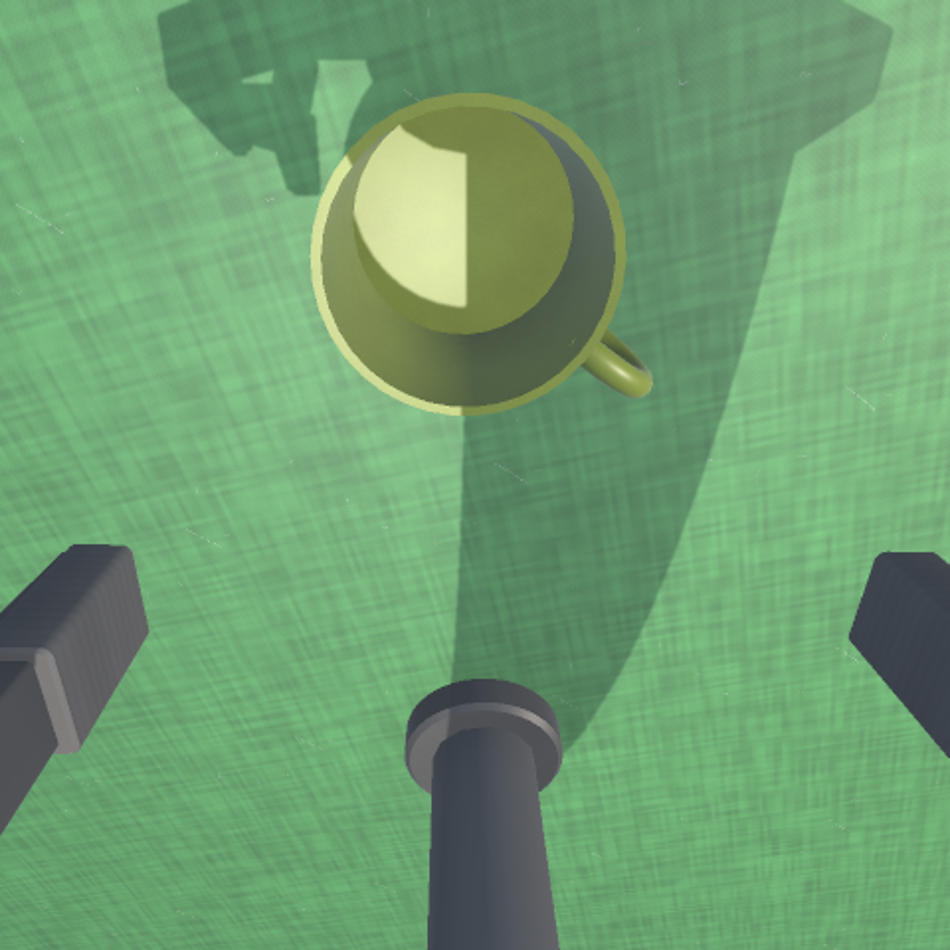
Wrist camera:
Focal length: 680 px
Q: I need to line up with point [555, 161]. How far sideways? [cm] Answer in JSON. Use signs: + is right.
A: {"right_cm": 3.3}
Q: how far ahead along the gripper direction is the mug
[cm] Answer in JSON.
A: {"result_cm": 19.1}
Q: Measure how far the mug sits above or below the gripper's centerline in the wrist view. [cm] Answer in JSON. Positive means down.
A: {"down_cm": -2.1}
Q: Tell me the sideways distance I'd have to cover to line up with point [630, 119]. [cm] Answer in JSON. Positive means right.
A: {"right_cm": 6.0}
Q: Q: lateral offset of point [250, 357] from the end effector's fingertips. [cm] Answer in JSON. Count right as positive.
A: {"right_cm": -8.9}
